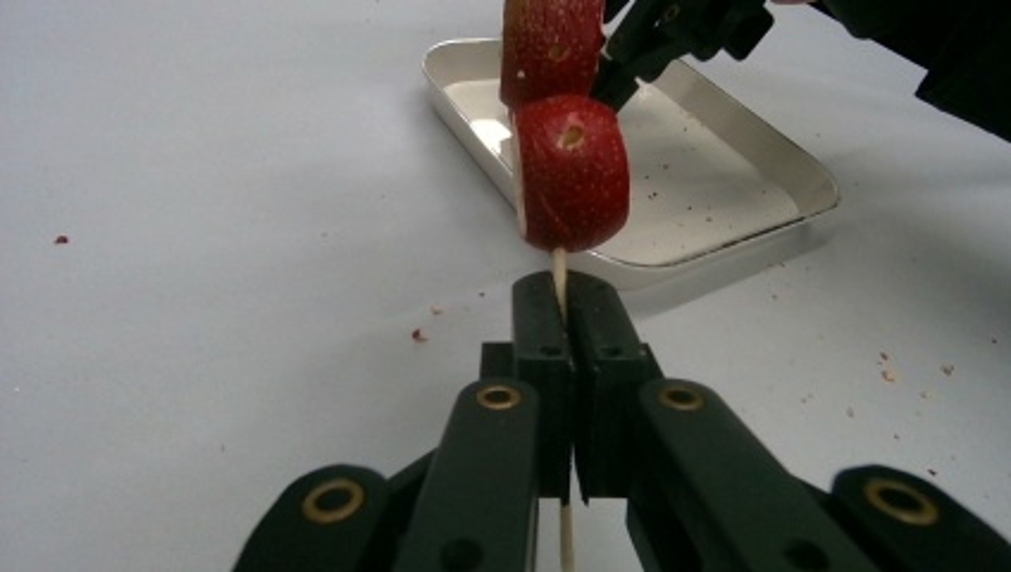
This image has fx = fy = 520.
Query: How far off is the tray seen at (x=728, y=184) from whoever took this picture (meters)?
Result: 0.235
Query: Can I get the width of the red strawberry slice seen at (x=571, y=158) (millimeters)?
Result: 19
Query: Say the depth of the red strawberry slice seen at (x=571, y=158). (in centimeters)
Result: 8.7
